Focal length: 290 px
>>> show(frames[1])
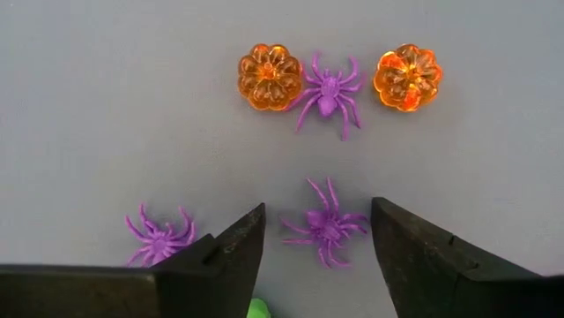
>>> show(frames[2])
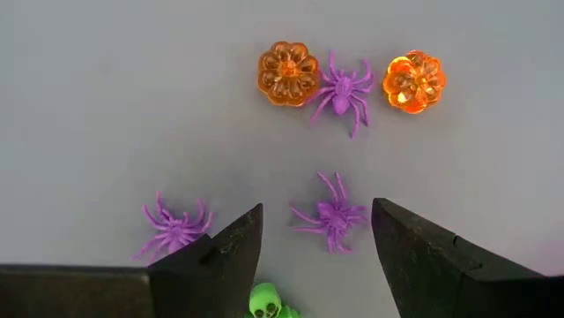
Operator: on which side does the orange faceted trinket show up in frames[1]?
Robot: Right
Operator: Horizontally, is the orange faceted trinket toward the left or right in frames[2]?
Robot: Right
